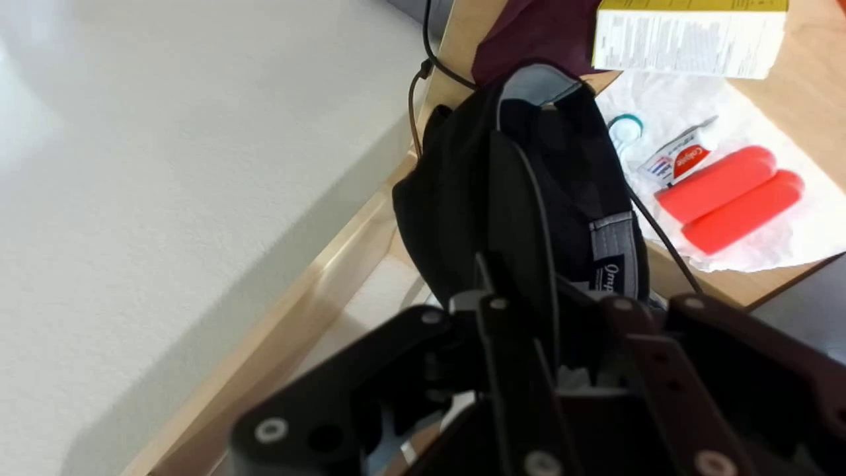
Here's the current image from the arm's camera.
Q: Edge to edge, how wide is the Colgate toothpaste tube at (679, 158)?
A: 1.4 inches.
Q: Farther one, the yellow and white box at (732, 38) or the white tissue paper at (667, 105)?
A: The white tissue paper.
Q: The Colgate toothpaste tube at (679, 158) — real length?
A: 3.3 inches.
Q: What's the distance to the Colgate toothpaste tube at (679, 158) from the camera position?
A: 18.7 inches.
